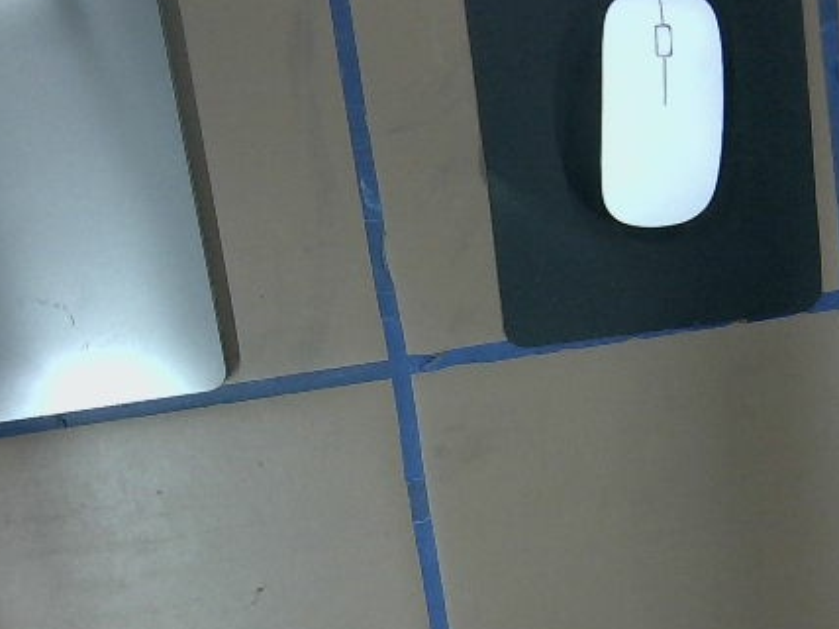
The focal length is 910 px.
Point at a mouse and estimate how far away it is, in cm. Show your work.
Location: (661, 108)
Opposite edges: (600, 108), (722, 108)
Size in the image = 722 - 600 = 122 px
True size ~ 5.8 cm
Distance = focal length * true size / size in the image = 910 * 5.8 / 122 = 43.3 cm
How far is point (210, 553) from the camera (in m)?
0.494
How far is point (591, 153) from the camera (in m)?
0.459
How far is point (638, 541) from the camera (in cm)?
49.1
